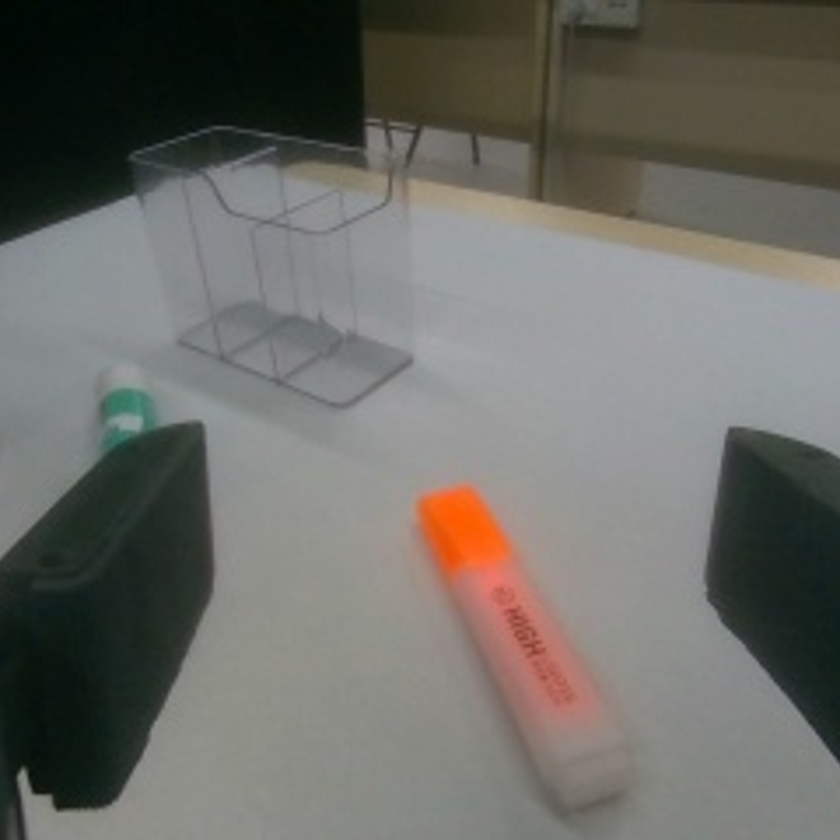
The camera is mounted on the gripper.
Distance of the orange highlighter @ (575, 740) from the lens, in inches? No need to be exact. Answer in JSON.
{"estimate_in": 8}

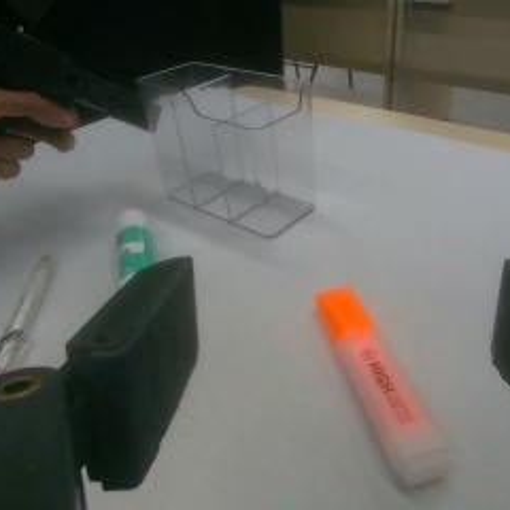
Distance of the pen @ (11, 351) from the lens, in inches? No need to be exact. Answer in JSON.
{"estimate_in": 10}

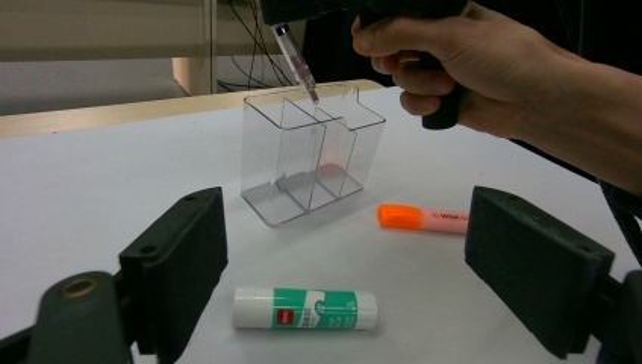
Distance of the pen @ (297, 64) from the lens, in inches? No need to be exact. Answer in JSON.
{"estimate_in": 9}

